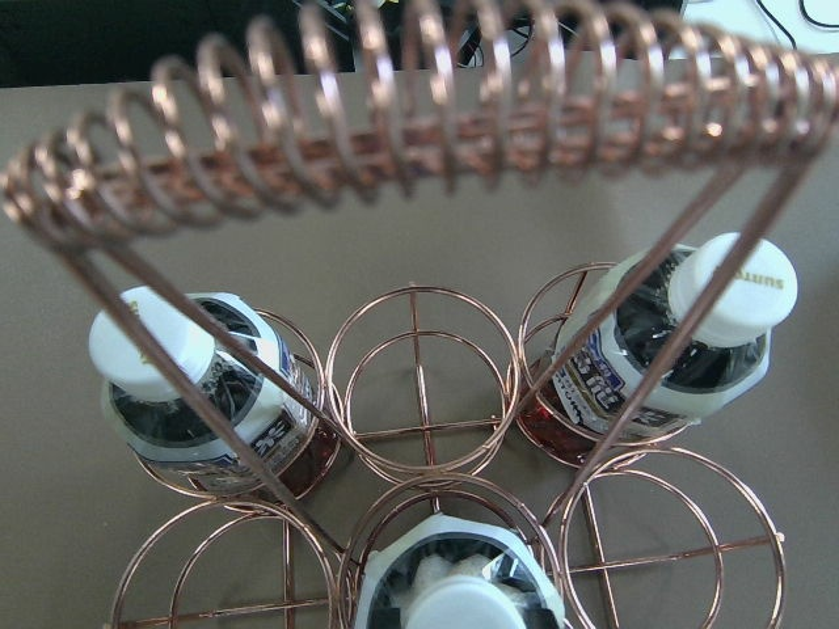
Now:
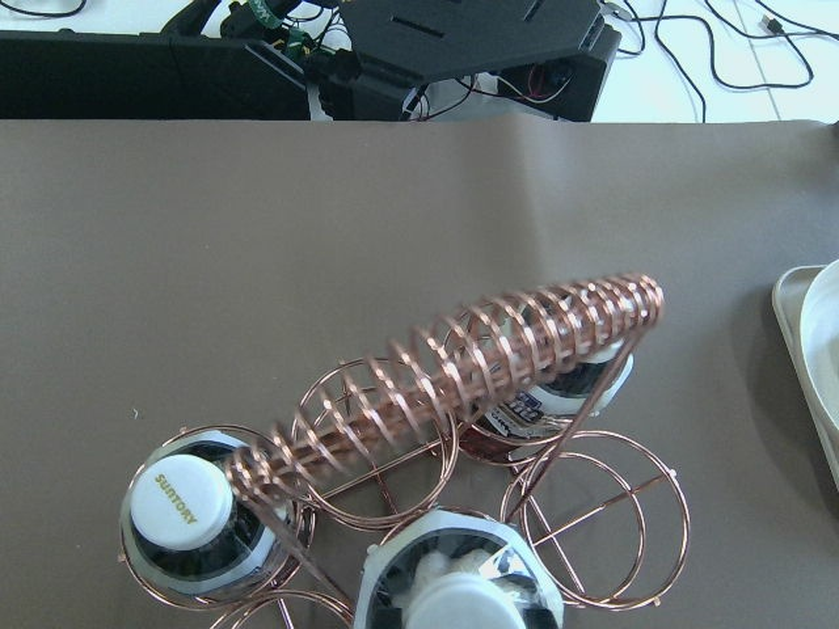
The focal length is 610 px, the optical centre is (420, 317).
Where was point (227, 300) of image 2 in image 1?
[267, 263]
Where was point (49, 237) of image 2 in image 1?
hidden
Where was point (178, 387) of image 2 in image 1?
hidden
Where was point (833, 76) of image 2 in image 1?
out of view
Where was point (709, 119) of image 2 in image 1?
hidden
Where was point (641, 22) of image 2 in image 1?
out of view
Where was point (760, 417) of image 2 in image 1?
out of view
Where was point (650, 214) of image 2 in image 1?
hidden
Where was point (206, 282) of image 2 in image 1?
[245, 244]
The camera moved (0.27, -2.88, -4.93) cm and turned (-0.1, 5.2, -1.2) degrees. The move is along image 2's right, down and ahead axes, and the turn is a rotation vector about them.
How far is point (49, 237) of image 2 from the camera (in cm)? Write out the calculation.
Same point in image 1: hidden, so can't triangulate
Depth ~ 47.8 cm
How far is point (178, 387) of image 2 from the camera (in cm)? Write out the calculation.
Same point in image 1: hidden, so can't triangulate
Depth ~ 43.6 cm
